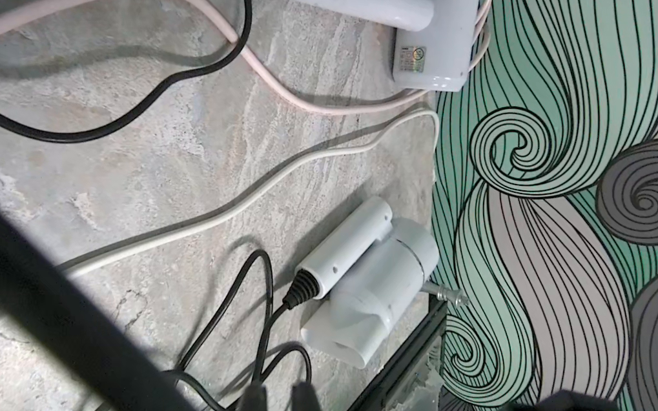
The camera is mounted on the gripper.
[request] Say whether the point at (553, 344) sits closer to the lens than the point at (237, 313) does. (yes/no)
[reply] No.
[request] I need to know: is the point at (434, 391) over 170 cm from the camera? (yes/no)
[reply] No.
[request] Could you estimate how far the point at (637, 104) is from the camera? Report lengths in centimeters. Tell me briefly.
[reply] Estimated at 51.5 cm.
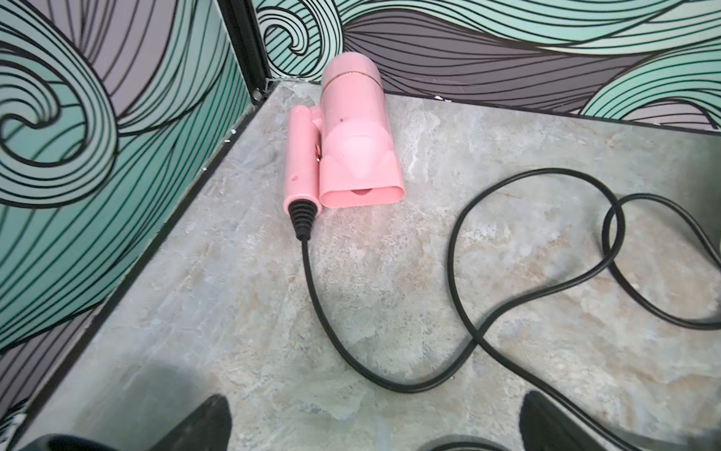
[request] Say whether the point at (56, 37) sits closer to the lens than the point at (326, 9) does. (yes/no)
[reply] Yes.
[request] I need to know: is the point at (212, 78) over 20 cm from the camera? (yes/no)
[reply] Yes.
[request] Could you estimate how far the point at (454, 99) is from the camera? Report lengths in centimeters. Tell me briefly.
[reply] Estimated at 39.6 cm.
